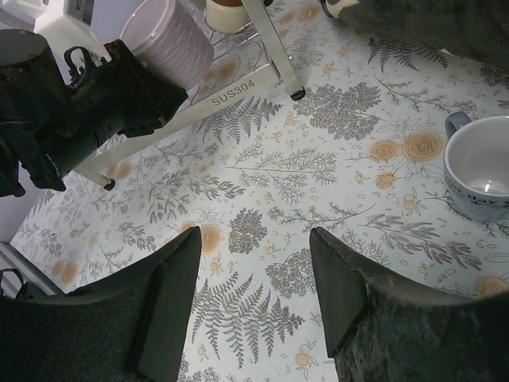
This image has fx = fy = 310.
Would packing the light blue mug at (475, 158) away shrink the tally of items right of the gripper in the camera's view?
Yes

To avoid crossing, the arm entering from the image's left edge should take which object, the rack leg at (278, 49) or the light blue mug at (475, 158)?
The rack leg

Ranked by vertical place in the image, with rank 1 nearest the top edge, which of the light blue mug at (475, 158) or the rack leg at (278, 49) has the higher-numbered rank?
The light blue mug

